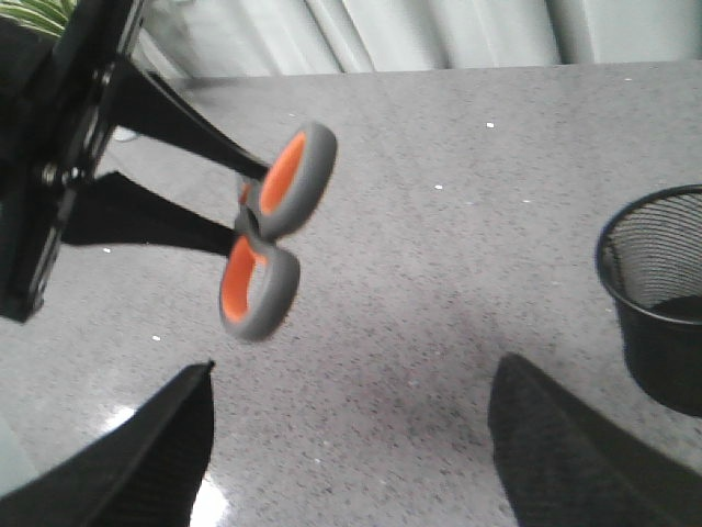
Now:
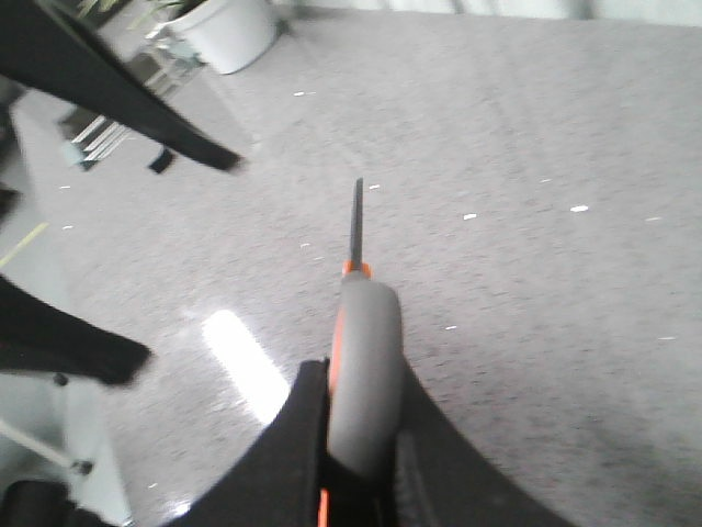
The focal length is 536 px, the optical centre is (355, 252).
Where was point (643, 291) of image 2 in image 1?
[527, 253]
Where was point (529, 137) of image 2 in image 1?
[418, 158]
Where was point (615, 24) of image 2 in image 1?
[472, 70]
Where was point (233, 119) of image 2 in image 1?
[134, 179]
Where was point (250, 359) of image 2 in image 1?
hidden
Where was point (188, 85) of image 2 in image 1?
hidden
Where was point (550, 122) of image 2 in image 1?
[433, 144]
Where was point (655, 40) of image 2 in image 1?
[503, 77]
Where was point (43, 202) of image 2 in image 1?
out of view
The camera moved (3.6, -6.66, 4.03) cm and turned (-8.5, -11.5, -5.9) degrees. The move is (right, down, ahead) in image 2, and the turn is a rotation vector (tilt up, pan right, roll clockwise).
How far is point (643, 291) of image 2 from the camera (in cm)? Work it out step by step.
Same point in image 1: (527, 253)
Lens distortion: small
Without the rotation = (527, 253) rotated by (8.5, 11.5, 5.9) degrees = (661, 195)
Disparity in y = 195 − 291 = -96 px
Pixels from centre = 195 − 252 = -57 px
Depth = (focal length × move down − pixels from centre × move ahead) / disparity = (536 × (-6.66) − (-57) × 4.03) / (-96) = (-3569.76 − (-229.71)) / (-96) = -3340.05 / (-96) = 34.8 cm
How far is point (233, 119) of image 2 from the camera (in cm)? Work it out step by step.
Same point in image 1: (134, 179)
Lens distortion: small
Without the rotation = (134, 179) rotated by (8.5, 11.5, 5.9) degrees = (259, 86)
Disparity in y = 86 − 119 = -33 px
Pixels from centre = 86 − 252 = -166 px
Depth = (focal length × move down − pixels from centre × move ahead) / disparity = (536 × (-6.66) − (-166) × 4.03) / (-33) = (-3569.76 − (-668.98)) / (-33) = -2900.78 / (-33) = 87.9 cm
